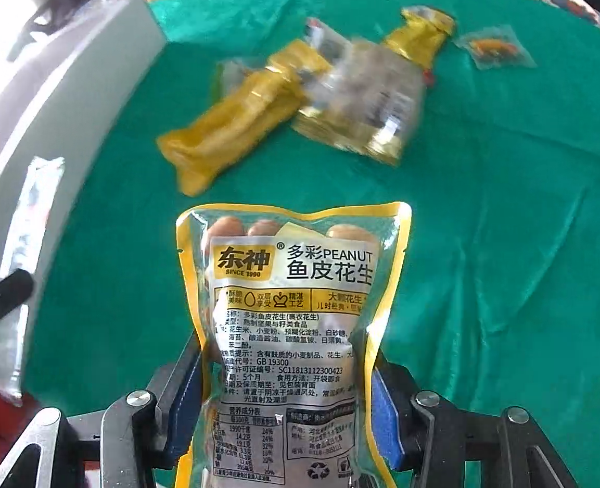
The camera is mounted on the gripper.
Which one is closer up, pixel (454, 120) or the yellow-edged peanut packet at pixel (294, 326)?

yellow-edged peanut packet at pixel (294, 326)

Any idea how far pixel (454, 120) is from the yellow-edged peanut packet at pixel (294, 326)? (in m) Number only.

0.225

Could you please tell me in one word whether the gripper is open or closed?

Closed

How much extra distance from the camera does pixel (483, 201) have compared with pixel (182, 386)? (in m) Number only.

0.120

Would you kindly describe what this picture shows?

A clear, yellow-edged packet of peanuts is held between two dark gripper fingers above a green cloth, with several other wrapped items lying in the background.

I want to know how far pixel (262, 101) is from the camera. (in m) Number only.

0.231

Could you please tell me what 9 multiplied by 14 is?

9 multiplied by 14 is 126.

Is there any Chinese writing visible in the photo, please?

Yes, there is.

